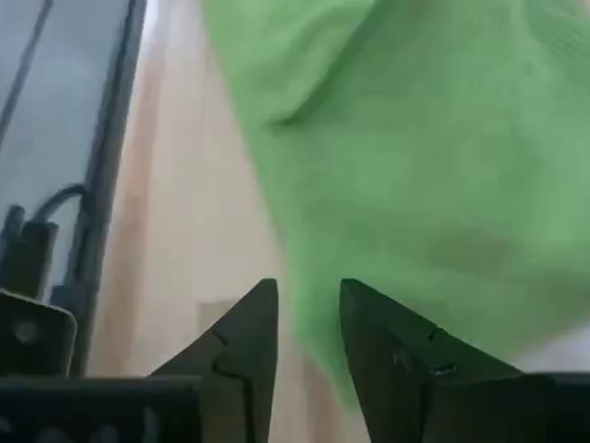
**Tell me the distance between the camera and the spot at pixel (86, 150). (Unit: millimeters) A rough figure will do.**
229 mm

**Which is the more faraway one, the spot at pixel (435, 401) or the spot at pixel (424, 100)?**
The spot at pixel (424, 100)

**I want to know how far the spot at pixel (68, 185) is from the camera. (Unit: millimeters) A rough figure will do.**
219 mm

